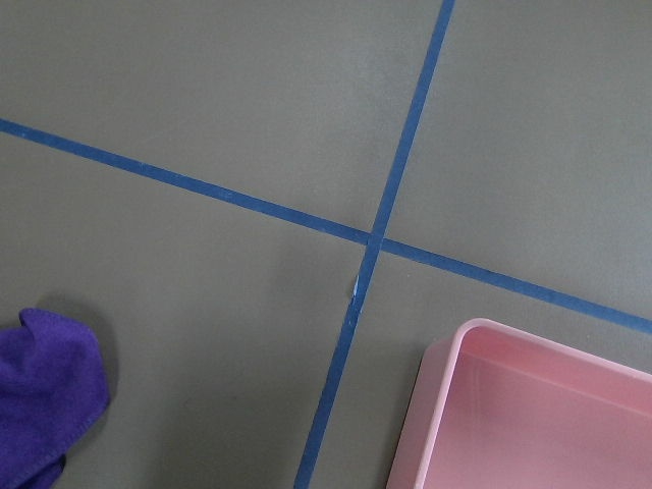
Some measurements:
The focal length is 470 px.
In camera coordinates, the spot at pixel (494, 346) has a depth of 29 cm.
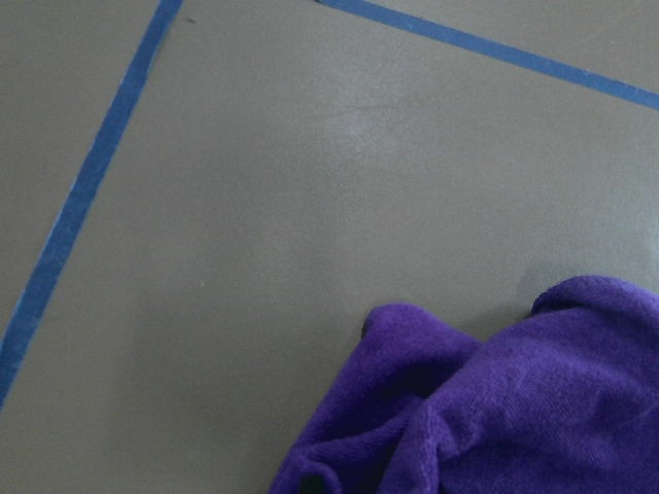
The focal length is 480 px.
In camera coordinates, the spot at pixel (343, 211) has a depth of 21 cm.
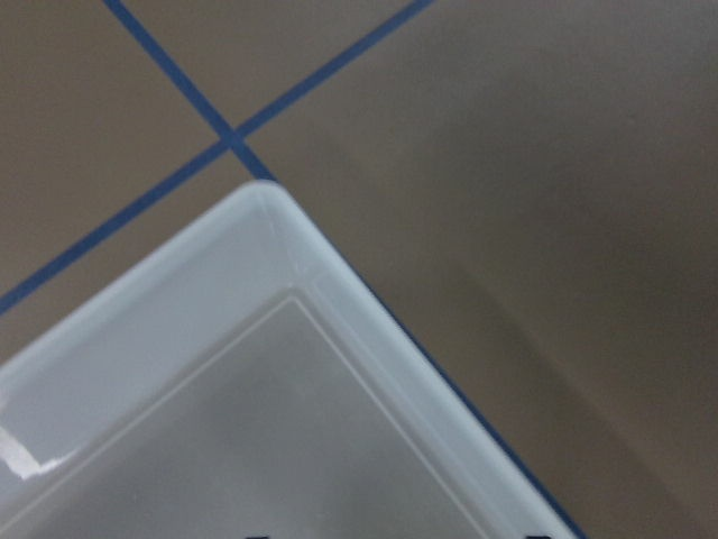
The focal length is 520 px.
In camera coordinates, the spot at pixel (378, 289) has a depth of 31 cm.
